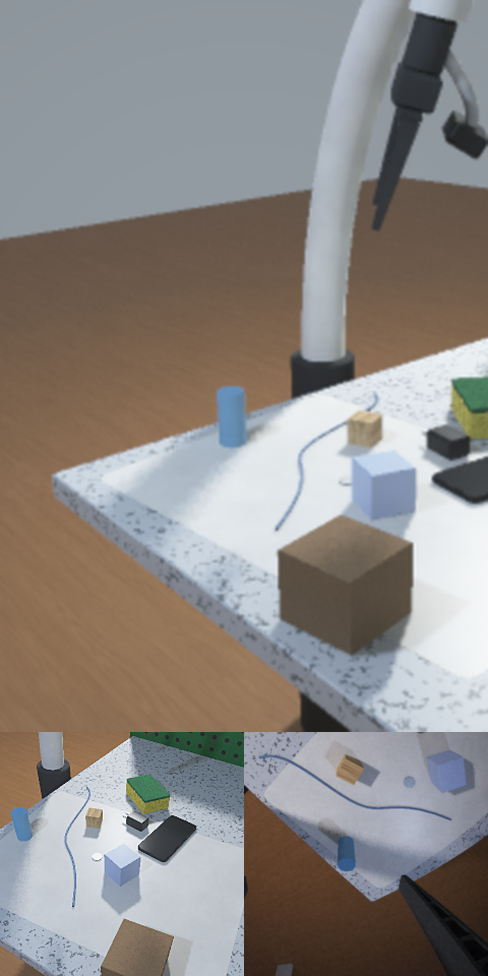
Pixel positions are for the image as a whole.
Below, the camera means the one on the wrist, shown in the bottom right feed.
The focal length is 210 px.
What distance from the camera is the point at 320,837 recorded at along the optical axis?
398 millimetres

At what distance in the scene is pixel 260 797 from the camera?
328 mm

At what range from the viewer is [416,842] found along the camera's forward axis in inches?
17.03

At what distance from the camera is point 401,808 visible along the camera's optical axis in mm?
372

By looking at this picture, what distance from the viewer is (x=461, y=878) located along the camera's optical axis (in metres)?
1.511

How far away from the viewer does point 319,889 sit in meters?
1.419

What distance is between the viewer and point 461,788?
36.3cm

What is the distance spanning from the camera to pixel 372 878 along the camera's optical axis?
0.488 m

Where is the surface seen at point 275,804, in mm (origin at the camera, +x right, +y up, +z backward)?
(-161, 89, -340)

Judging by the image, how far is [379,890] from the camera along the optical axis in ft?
1.710
